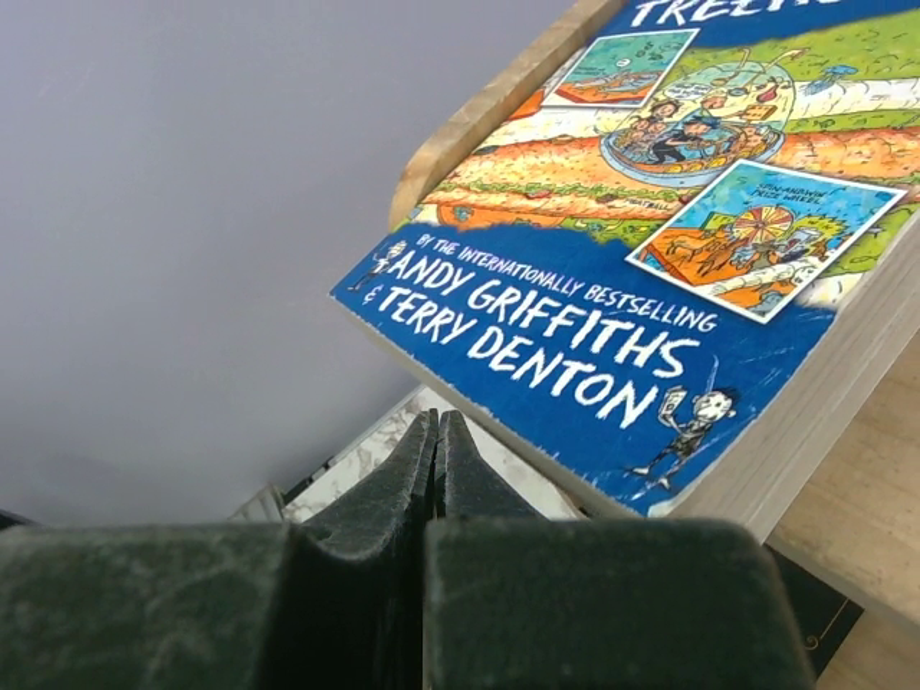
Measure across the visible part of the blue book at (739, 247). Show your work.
Physical size ≈ 13.3 cm
Endpoints: (538, 89), (888, 364)
Apparent size = sqrt((888 - 538)^2 + (364 - 89)^2) = 445 px
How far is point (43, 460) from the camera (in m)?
0.61
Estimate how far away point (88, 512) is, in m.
0.67
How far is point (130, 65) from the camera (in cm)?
47.0
